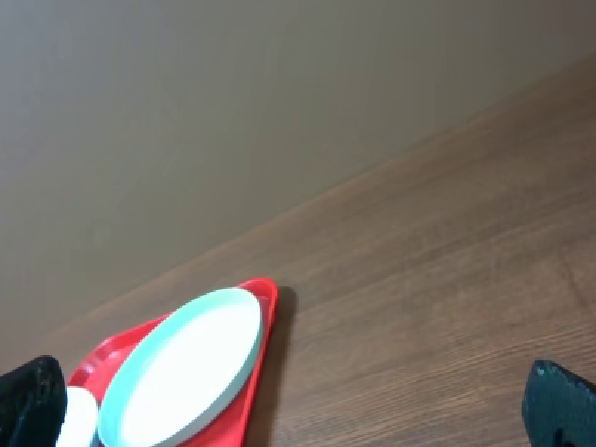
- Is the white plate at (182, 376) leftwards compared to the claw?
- Yes
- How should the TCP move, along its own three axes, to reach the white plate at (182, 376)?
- Left 10.9cm, down 26.8cm, forward 27.6cm
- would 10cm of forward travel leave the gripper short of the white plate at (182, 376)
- Yes
